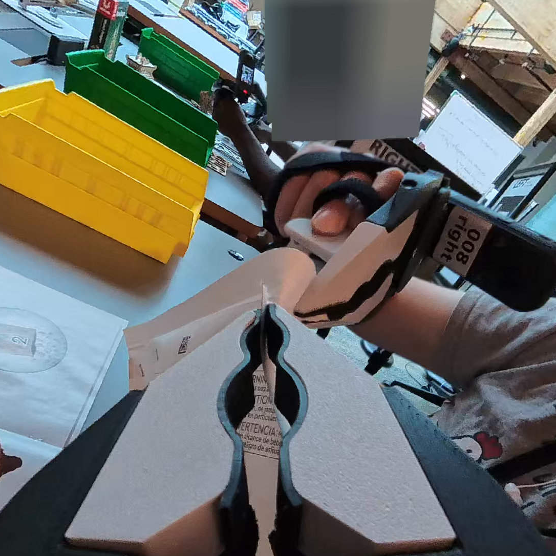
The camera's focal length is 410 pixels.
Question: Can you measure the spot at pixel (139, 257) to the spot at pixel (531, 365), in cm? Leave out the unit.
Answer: 52.3

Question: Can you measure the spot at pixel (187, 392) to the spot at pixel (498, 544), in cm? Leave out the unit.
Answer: 6.6

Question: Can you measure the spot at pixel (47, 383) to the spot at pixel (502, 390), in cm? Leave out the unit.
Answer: 44.8

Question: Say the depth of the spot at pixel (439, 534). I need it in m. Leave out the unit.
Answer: 0.059

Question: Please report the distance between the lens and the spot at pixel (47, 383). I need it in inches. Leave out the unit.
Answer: 14.4

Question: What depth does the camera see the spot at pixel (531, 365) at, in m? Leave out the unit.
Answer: 0.403

